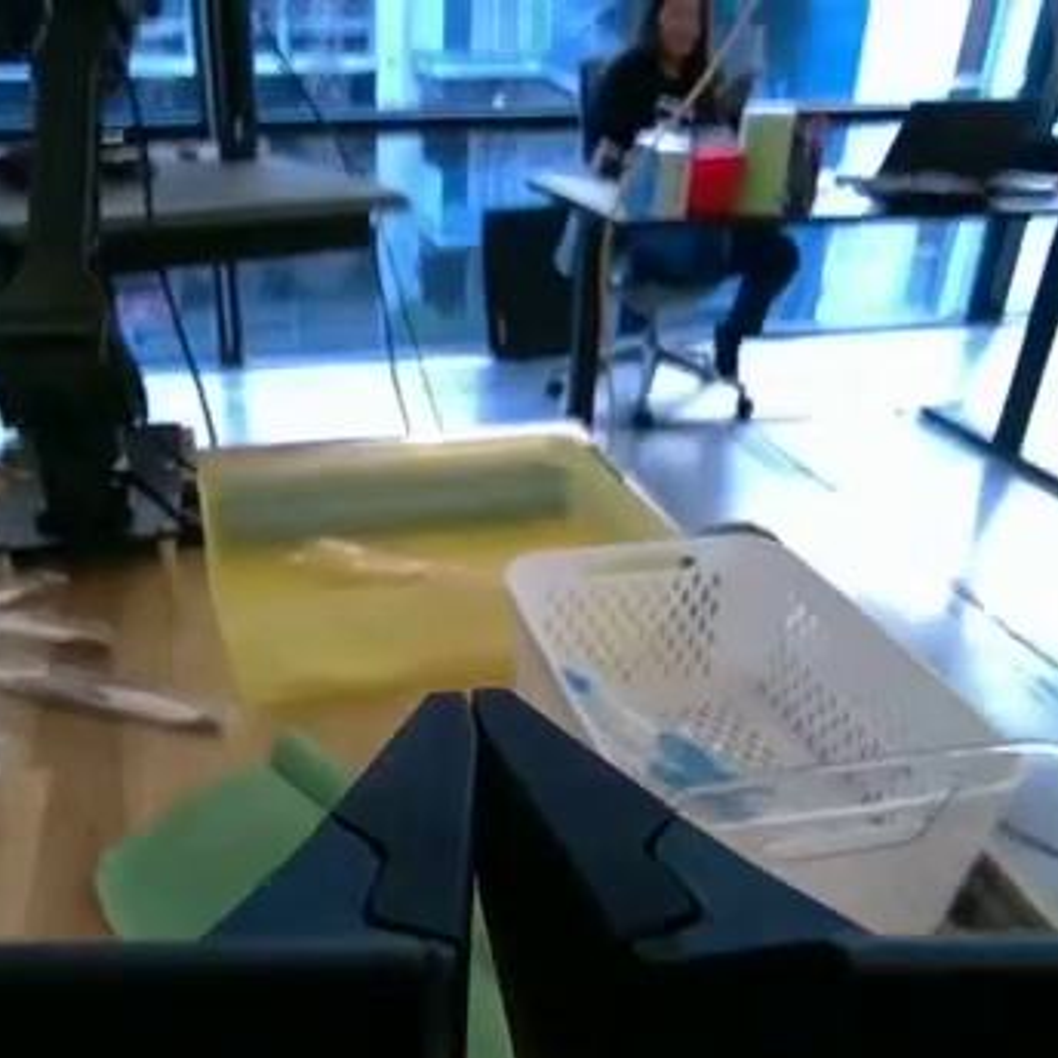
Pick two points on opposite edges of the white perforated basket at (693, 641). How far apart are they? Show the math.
True size ≈ 21.3 cm
Opposite edges: (554, 554), (977, 850)
Size in pixels = √((977 − 554)² + (850 − 554)²) = 516 px
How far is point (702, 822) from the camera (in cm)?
31.0
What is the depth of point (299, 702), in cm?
51.9
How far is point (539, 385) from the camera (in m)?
3.443
